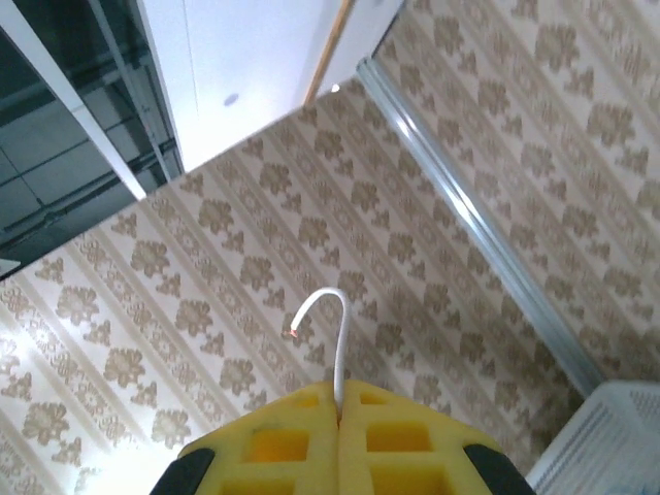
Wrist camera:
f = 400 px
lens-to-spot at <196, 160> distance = 376.7 cm
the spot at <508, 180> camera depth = 78.7 cm
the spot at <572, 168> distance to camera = 66.1 cm
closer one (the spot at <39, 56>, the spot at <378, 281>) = the spot at <378, 281>
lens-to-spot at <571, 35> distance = 54.2 cm
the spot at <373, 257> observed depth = 85.3 cm
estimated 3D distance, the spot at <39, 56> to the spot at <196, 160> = 213.1 cm
